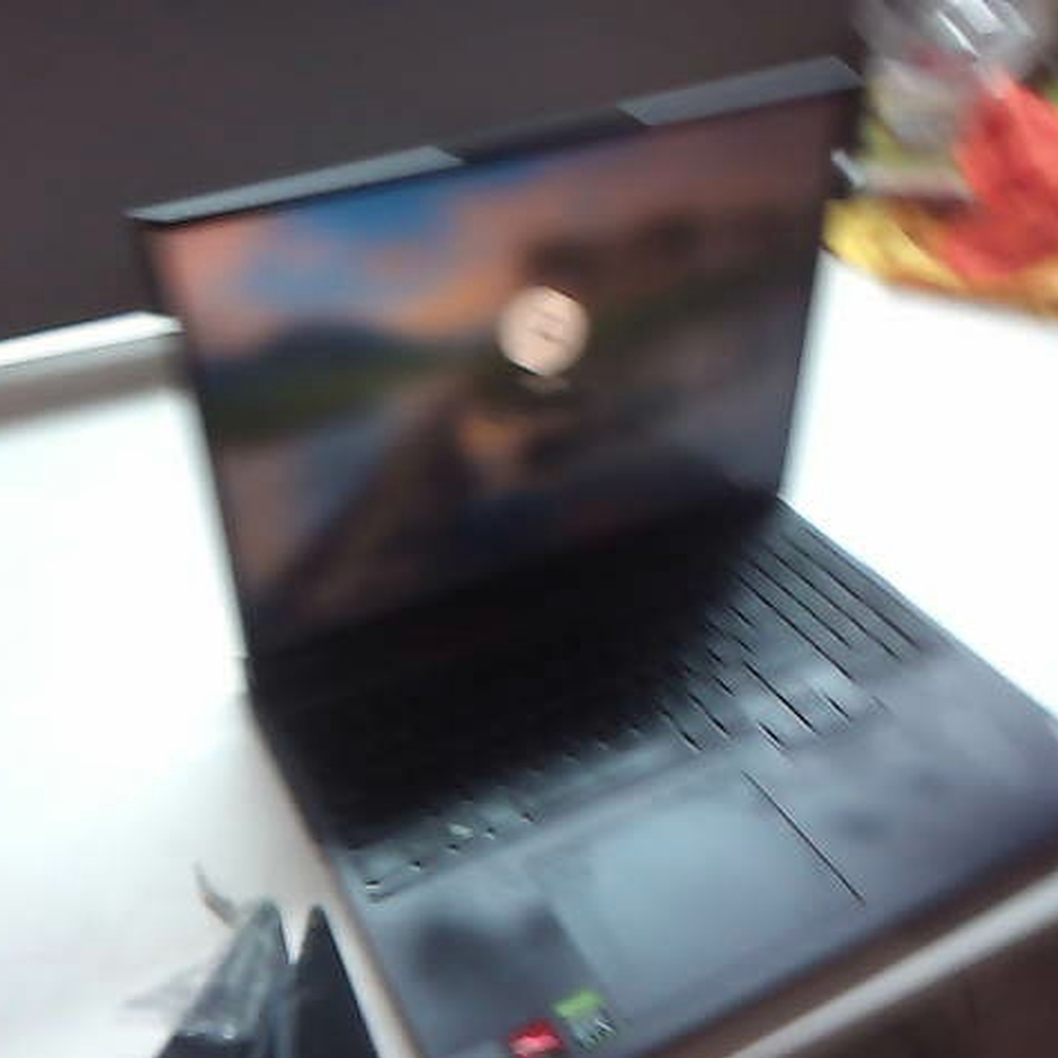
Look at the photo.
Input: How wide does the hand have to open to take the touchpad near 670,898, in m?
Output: Roughly 0.074m
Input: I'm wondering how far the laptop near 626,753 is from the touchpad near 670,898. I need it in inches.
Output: Roughly 3.0in
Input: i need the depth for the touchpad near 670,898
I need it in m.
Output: Roughly 0.431m
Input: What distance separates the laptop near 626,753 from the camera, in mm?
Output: Roughly 490mm
